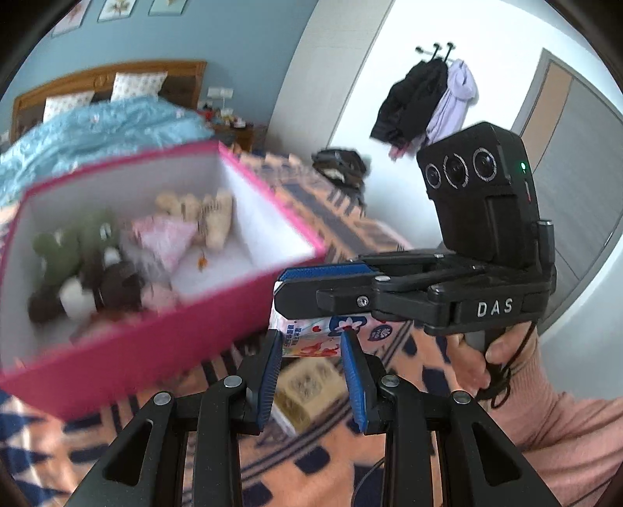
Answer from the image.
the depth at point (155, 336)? 120 mm.
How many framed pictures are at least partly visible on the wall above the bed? Three framed pictures are at least partly visible.
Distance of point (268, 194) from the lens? 239 mm.
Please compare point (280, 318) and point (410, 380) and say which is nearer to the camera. Point (280, 318).
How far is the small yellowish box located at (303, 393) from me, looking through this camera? 191 mm.
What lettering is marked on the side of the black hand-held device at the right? The letters "DAS"
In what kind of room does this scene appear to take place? The scene appears to take place in a bedroom.
